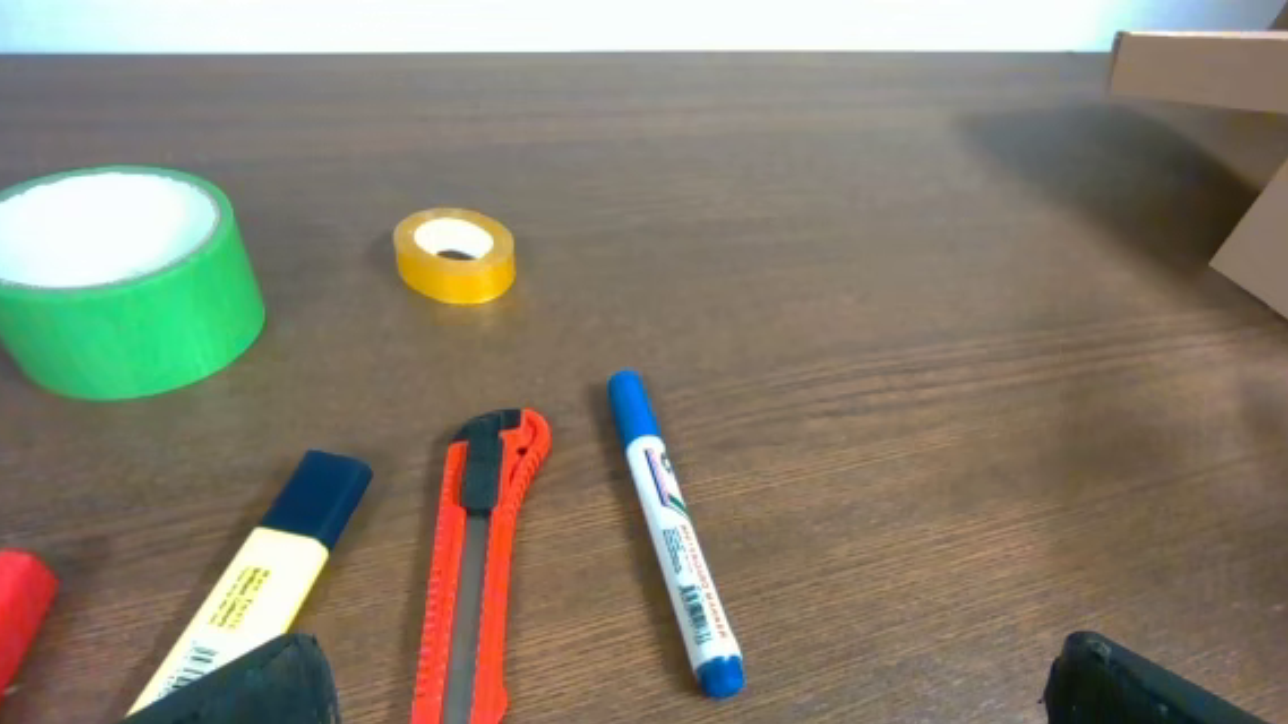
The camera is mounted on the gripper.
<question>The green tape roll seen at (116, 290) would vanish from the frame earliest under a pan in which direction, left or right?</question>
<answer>Right</answer>
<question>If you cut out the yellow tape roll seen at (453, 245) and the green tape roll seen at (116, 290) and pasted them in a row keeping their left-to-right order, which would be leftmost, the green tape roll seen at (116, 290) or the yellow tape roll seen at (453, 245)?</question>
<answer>The green tape roll</answer>
